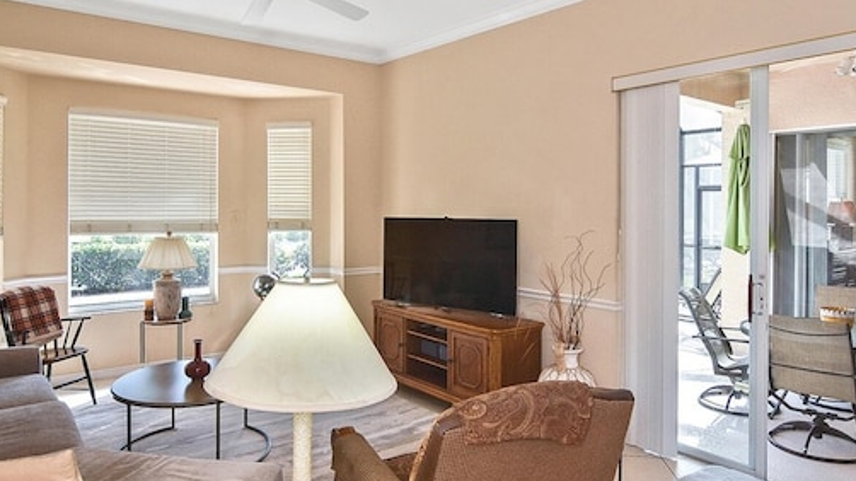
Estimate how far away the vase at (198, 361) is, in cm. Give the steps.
Endpoints: (202, 340), (188, 378)
Real span ≈ 23.9 cm
Span in the image = √((202 − 188)² + (378 − 340)²) = 40 px
Focal length ≈ 600 px
Depth = focal length × real span ÷ span in the image = 600 × 23.9 ÷ 40 = 358.5 cm
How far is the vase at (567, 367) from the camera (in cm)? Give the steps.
Endpoints: (539, 376), (596, 383)
Real span ≈ 36.2 cm
Span in the image = √((596 − 539)² + (383 − 376)²) = 57 px
Depth = focal length × real span ÷ span in the image = 600 × 36.2 ÷ 57 = 381.1 cm
